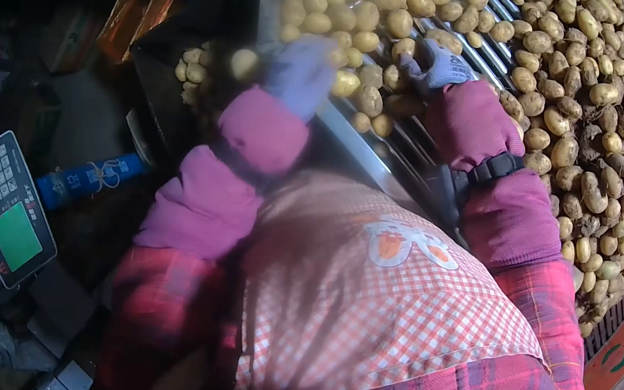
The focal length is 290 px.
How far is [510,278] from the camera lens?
209mm

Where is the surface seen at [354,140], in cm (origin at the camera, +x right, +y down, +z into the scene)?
(5.6, -7.2, 37.1)

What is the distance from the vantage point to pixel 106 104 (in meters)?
1.238

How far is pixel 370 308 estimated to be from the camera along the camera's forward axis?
13.2cm

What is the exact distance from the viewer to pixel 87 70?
1149mm

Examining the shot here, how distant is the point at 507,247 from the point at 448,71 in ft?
0.732

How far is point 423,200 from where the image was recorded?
38.1 cm

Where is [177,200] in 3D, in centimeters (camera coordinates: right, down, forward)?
(-13.1, 0.8, 25.7)

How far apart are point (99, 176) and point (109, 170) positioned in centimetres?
6.8

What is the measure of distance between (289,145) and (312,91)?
0.215ft

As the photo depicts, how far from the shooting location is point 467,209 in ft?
0.909

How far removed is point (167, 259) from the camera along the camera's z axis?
0.227 meters

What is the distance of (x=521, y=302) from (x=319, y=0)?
1.473 ft

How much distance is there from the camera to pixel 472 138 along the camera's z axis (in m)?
0.262

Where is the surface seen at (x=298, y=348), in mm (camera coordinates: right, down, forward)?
(-8, 74, 123)

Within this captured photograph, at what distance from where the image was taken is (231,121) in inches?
10.50
